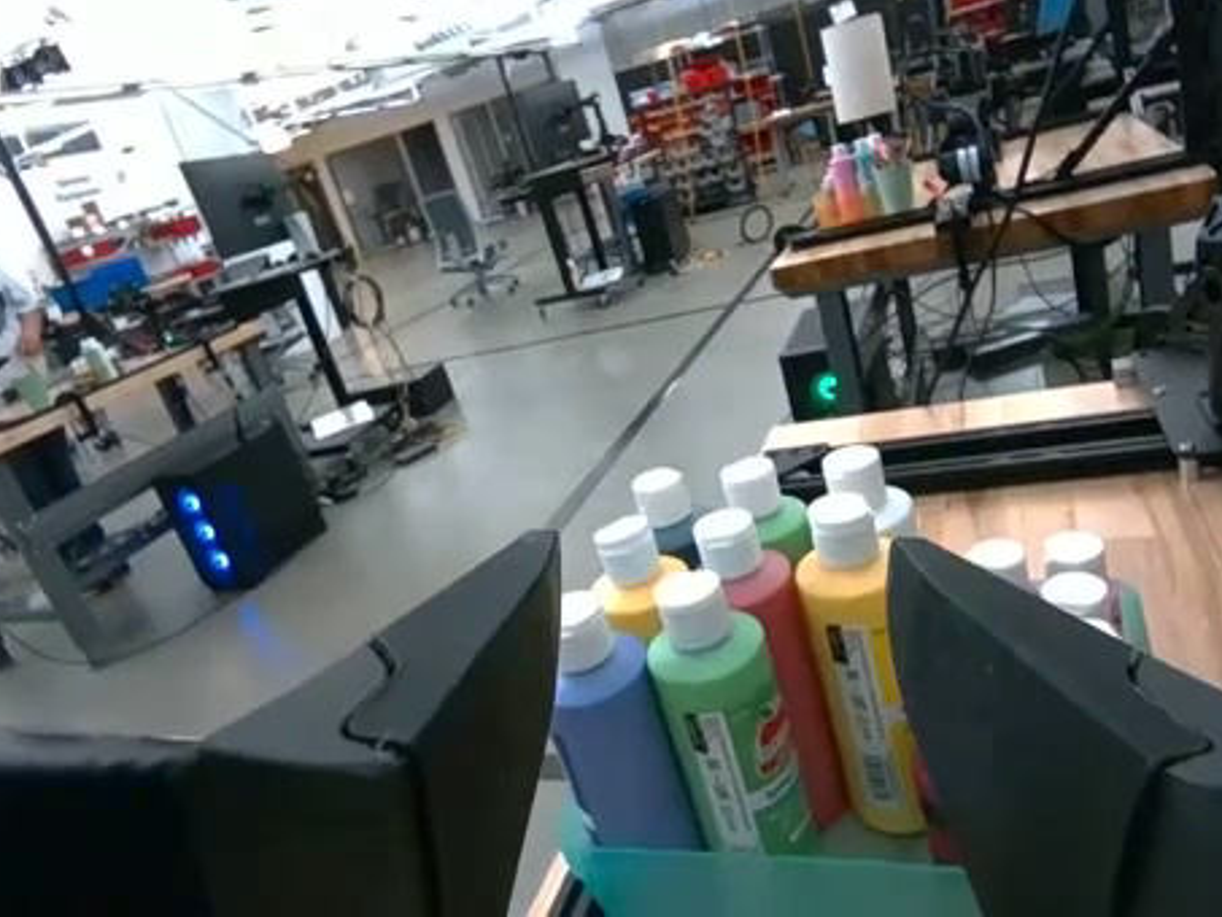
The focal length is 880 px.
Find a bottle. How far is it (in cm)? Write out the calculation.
Location: (735, 675)
Edges: (669, 734), (781, 704)
Apparent span = √((781 − 669)² + (734 − 704)²) = 116 px
Actual span ≈ 4.7 cm
Depth = focal length × actual span / apparent span = 880 × 4.7 / 116 = 35.7 cm
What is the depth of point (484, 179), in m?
5.852
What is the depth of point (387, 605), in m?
2.677
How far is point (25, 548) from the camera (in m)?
2.651
